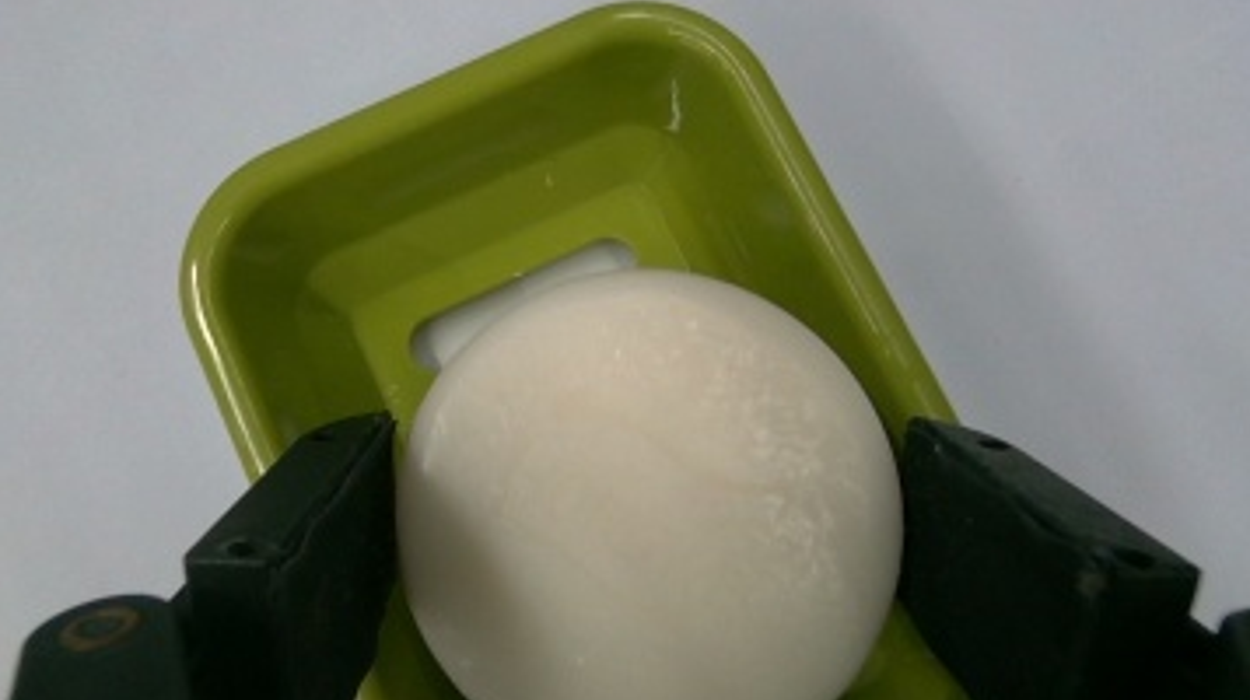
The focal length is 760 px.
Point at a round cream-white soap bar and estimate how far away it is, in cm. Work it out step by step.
Pixel: (649, 491)
Edge pixels: (400, 525), (898, 525)
Size in pixels = 898 − 400 = 498 px
Real size ≈ 5.2 cm
Distance = focal length × real size / size in pixels = 760 × 5.2 / 498 = 7.9 cm
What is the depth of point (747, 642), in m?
0.074
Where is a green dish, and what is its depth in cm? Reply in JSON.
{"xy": [610, 134], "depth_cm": 12.9}
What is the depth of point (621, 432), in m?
0.076
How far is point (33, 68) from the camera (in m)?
0.154
